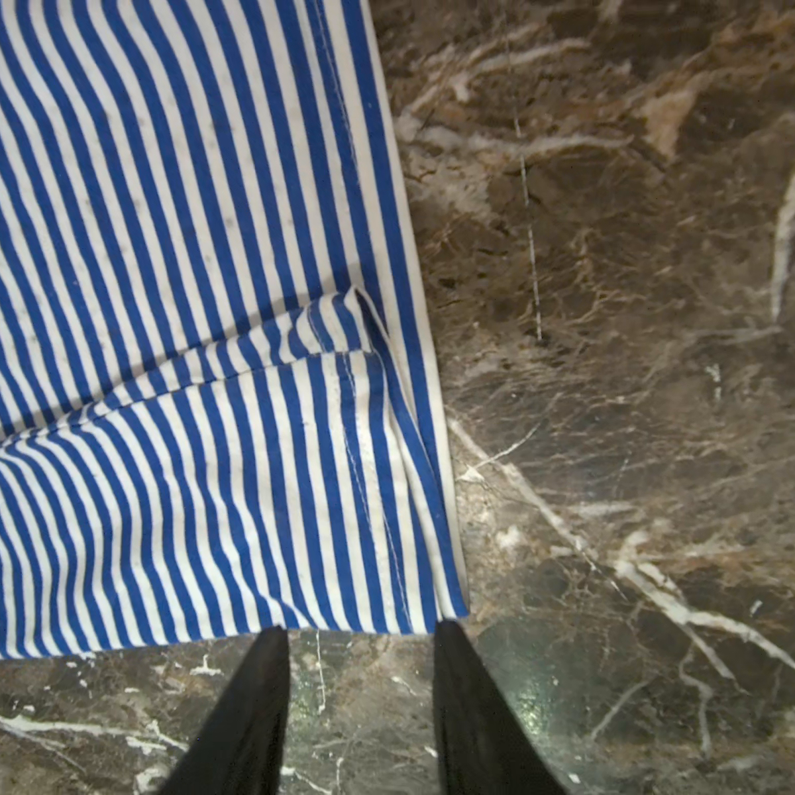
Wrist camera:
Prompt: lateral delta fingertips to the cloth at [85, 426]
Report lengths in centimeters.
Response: left 10 centimeters

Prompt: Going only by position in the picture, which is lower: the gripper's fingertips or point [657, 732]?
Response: point [657, 732]

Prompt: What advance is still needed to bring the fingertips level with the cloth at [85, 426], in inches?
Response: 3 inches

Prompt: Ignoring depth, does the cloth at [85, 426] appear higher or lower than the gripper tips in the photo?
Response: higher

